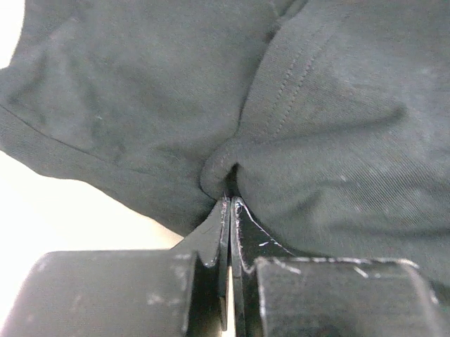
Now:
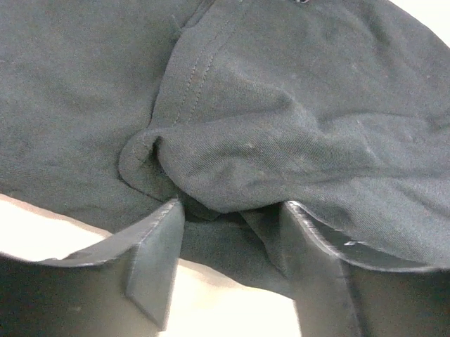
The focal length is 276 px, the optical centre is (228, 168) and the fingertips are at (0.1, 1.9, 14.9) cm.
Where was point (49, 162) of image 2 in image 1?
[140, 169]
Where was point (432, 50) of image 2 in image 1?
out of view
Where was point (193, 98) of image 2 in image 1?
[284, 107]
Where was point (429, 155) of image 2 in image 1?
out of view
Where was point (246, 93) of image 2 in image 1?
[351, 105]
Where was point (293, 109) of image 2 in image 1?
[415, 127]
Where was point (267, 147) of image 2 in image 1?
[367, 181]
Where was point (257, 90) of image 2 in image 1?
[366, 102]
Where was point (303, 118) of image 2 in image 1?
[427, 141]
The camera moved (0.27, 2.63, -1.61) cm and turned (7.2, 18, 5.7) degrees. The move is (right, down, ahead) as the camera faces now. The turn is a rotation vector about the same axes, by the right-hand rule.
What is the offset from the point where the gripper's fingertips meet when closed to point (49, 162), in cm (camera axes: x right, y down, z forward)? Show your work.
In image 1: (140, 169)
Lens distortion: small
With the camera's turn undone = (140, 169) rotated by (-7.2, -18, -5.7) degrees = (31, 223)
Shift in y = 223 - 162 = 61 px
Pixels from centre = 223 - 168 = 55 px
Depth = (focal length · move down - pixels from centre · move ahead) / shift = (276 · 2.63 - 55 · (-1.61)) / 61 = (725.88 - (-88.55)) / 61 = 814.43 / 61 = 13.4 cm
Right of the camera = (x - centre x) · depth / focal length = (49 - 228) · 13.4 / 276 = -8.7 cm
Down from the camera = (y - centre y) · depth / focal length = (162 - 168) · 13.4 / 276 = -0.3 cm
From the fingertips = (right, down, depth) - fingertips = (-8.7, -0.3, 13.4) - (0.1, 1.9, 14.9) = (-8.8, -2.2, -1.5) cm
Between the fingers? no
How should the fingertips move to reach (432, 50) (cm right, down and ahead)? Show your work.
In image 1: out of view, so can't triangulate
Depth ≈ 21.9 cm
Right of the camera ≈ 16.4 cm
Down from the camera ≈ -9.6 cm
From the fingertips = (right, down, depth) - fingertips = (16.4, -9.6, 21.9) - (0.1, 1.9, 14.9) = (16.3, -11.5, 7.0) cm
Between the fingers? no
